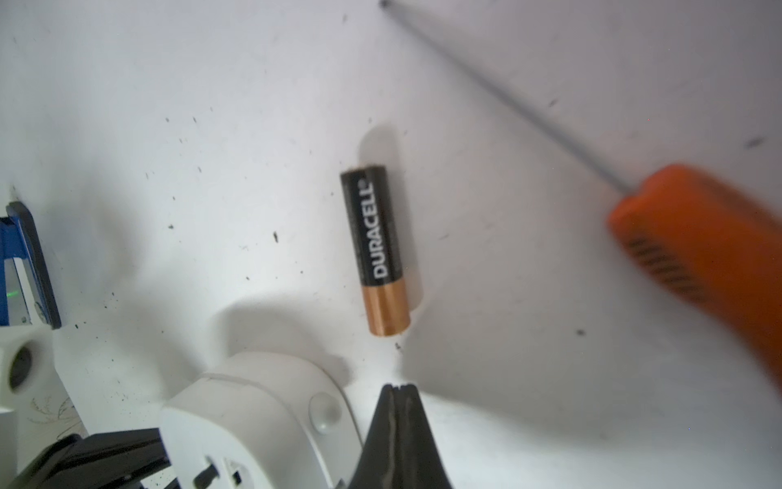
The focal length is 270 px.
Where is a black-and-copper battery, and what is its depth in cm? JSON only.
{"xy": [365, 182], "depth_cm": 7.7}
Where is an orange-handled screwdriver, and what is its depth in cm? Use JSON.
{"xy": [701, 238], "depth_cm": 4.9}
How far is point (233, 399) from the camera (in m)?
0.11
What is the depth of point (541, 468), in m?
0.09
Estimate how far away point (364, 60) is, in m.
0.08
